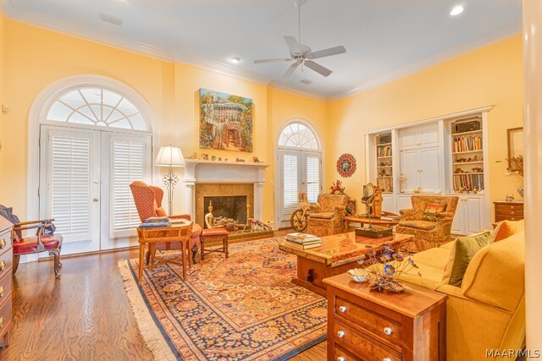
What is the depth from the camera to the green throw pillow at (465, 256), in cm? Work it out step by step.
Opposite edges: (485, 230), (447, 284)
Real span parallel to the image plane ≈ 38.5 cm
Span in the image = √((485 − 447)² + (284 − 230)²) = 66 px
Focal length ≈ 250 px
Depth = focal length × real span ÷ span in the image = 250 × 38.5 ÷ 66 = 145.8 cm
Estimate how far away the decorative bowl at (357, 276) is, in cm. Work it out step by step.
Opposite edges: (347, 272), (370, 274)
Real span parallel to the image plane ≈ 14.0 cm
Span in the image = √((370 − 347)² + (274 − 272)²) = 23 px
Depth = focal length × real span ÷ span in the image = 250 × 14.0 ÷ 23 = 152.2 cm
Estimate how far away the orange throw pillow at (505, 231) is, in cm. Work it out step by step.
Opposite edges: (491, 234), (524, 222)
Real span parallel to the image plane ≈ 24.0 cm
Span in the image = √((524 − 491)² + (234 − 222)²) = 35 px
Depth = focal length × real span ÷ span in the image = 250 × 24.0 ÷ 35 = 171.4 cm
